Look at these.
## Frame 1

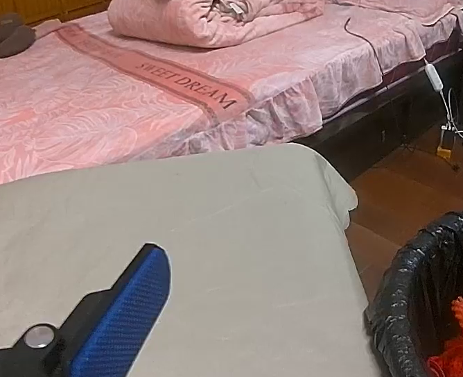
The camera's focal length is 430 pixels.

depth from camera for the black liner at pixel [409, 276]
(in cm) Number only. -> 36.3
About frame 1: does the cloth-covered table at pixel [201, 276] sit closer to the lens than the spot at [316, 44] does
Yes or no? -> yes
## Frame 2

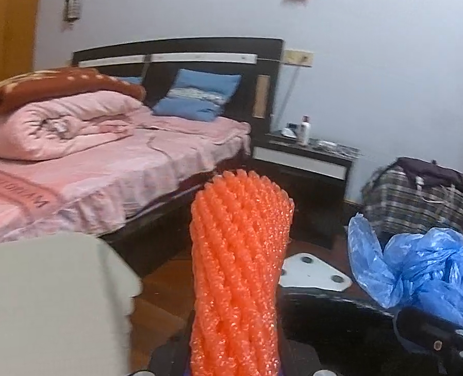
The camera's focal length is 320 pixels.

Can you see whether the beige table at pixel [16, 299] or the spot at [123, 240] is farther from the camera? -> spot at [123, 240]
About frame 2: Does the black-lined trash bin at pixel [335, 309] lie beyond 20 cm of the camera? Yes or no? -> yes
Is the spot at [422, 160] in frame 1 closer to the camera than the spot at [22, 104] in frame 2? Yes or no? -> no
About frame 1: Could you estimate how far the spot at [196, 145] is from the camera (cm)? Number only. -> 96.2
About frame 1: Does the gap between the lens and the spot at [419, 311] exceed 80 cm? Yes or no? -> no
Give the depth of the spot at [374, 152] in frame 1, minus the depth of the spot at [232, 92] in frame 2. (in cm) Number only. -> -34.5
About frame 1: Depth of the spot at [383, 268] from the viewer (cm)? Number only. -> 105.1
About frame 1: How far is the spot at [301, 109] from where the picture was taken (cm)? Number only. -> 111.4
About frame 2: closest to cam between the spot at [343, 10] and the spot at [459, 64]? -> spot at [459, 64]
